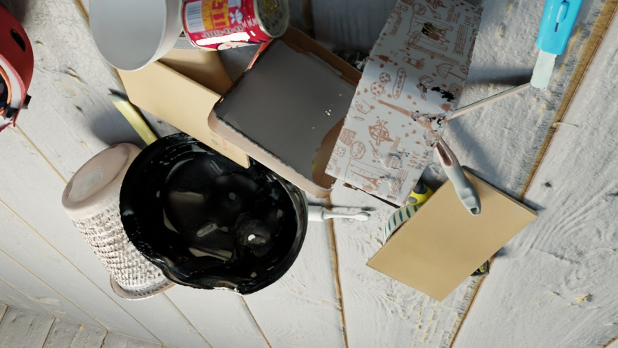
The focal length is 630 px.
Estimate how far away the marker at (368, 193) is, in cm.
94.9
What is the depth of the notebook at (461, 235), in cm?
91.7
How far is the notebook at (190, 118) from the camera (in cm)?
81.7
